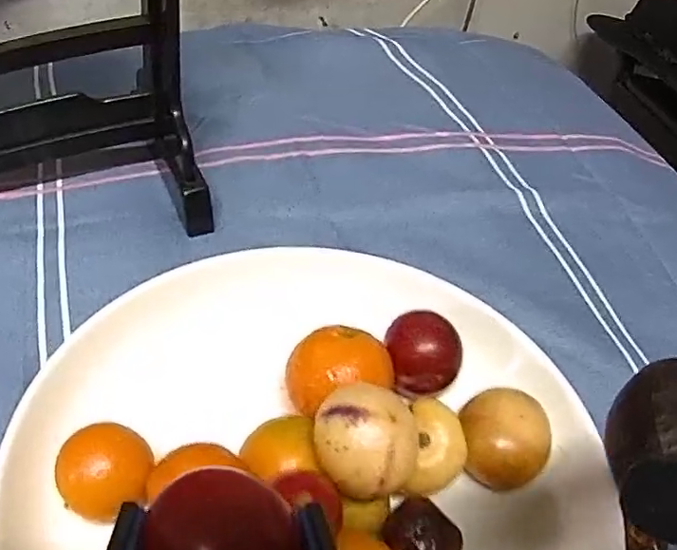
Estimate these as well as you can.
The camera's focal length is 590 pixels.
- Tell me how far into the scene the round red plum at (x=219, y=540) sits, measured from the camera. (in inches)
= 3.7
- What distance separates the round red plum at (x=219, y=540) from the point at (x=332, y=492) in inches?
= 3.7
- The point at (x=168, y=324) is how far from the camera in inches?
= 10.2
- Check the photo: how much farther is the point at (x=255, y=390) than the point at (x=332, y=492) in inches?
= 2.9
